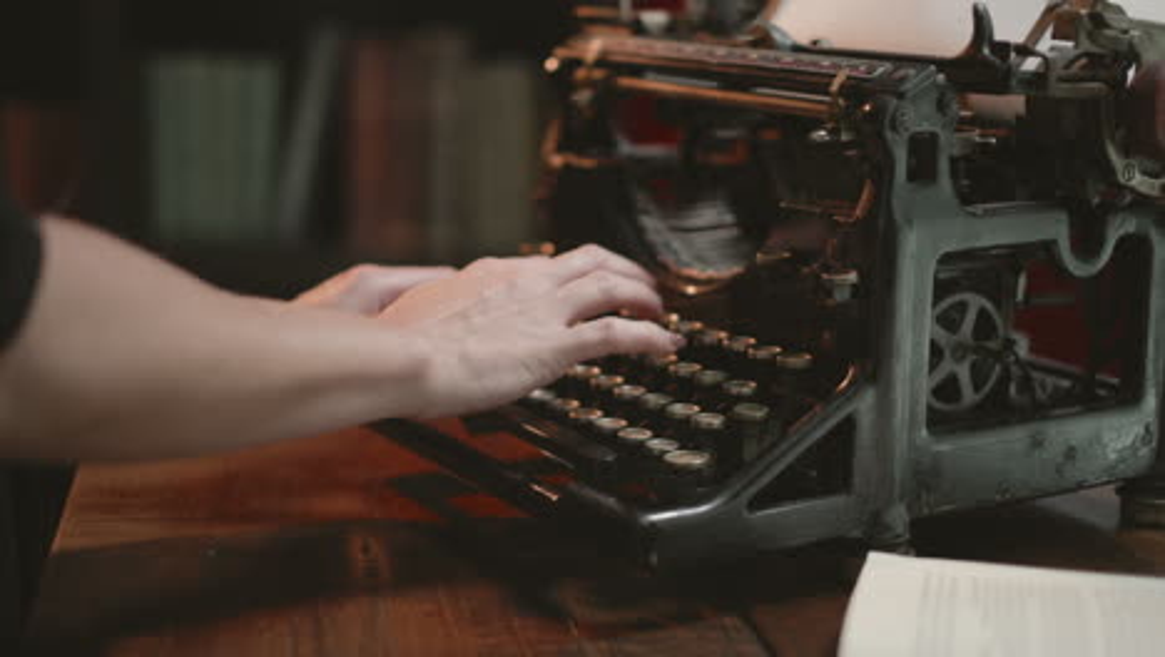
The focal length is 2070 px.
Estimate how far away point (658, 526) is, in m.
1.01
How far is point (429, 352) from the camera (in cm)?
98.3
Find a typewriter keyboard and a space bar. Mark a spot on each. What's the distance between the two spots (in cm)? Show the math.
Typewriter keyboard: pixel (670, 414), depth ≈ 110.6 cm
Space bar: pixel (563, 444), depth ≈ 109.9 cm
Difference in the image plane ≈ 5.9 cm
Depth difference = 110.6 − 109.9 = 0.7 cm
Distance = √(difference in the image plane² + depth difference²) = √(5.9² + 0.7²) = 5.9 cm
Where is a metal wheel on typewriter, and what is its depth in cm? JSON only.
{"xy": [964, 352], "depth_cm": 113.7}
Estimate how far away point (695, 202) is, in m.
1.43
